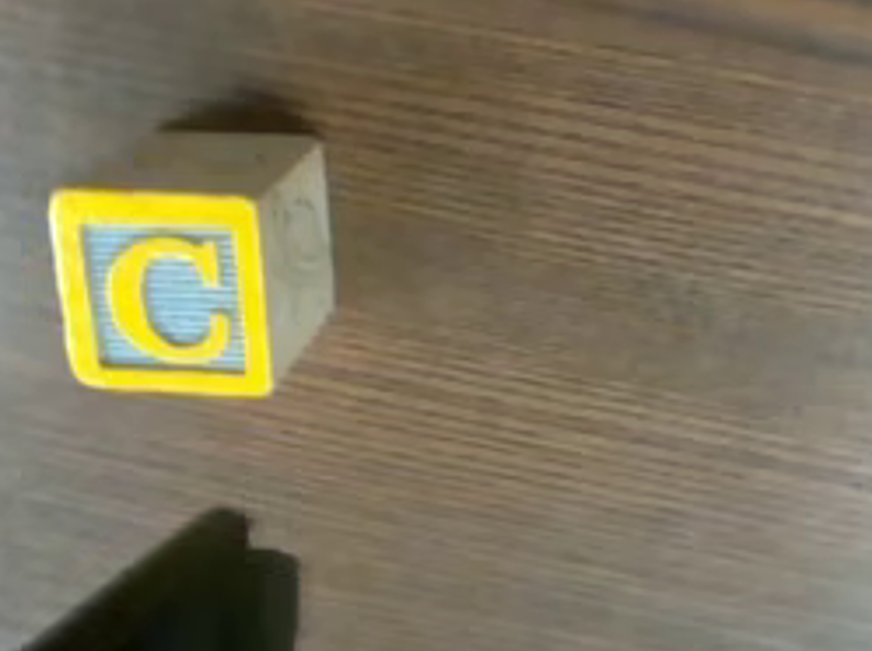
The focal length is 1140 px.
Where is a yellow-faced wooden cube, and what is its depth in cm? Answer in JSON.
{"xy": [197, 232], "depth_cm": 15.2}
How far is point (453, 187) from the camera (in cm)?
17.8
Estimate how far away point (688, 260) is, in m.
0.178
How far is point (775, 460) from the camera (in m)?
0.187
